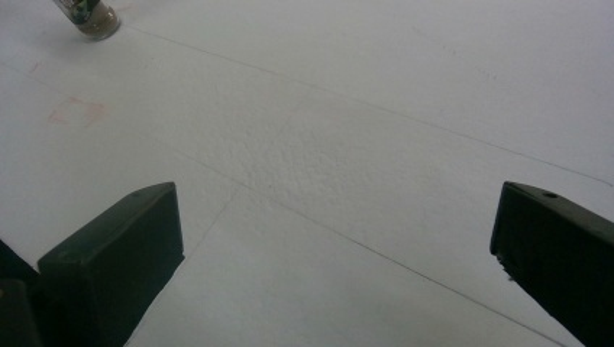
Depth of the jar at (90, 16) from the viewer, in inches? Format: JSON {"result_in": 11.5}
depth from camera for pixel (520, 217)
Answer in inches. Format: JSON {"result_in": 3.2}
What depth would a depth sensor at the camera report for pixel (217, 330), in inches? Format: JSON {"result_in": 6.4}
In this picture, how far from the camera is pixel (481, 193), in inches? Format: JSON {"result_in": 7.1}
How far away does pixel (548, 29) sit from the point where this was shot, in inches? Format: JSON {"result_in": 9.2}
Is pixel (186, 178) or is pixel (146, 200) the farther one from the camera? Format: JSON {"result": "pixel (186, 178)"}
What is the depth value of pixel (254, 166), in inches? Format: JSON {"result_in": 8.2}
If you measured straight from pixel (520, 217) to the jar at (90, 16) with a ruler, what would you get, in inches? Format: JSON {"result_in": 14.5}
